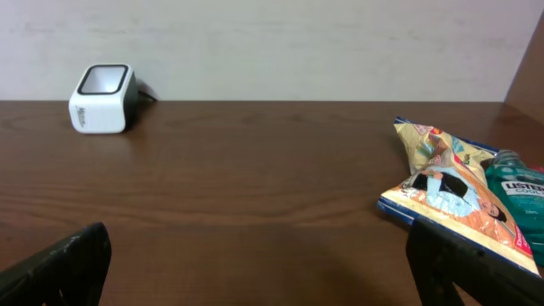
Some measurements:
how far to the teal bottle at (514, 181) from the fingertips My estimate: 39.7cm.
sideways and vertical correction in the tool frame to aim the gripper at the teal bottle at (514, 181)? The gripper should go 30.8cm right and 11.3cm down.
